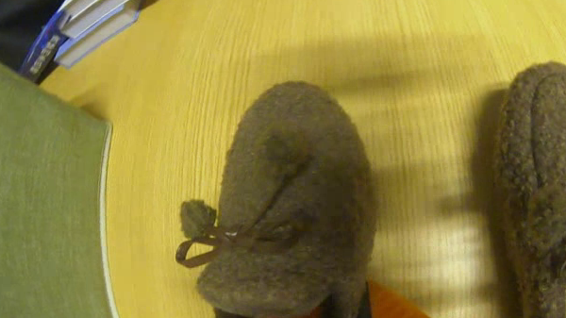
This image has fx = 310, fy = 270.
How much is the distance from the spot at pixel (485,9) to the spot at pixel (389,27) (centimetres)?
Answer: 8.0 cm
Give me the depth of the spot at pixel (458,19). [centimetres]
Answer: 17.8 cm
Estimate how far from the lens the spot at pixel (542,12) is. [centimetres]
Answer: 15.0 cm
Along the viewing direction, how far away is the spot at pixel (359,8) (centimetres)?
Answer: 21.4 cm
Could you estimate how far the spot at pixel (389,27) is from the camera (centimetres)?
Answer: 19.8 cm
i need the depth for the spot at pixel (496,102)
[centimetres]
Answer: 15.2 cm
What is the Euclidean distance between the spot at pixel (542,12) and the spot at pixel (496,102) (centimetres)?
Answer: 11.5 cm
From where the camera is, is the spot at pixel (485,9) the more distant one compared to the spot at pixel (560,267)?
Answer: yes
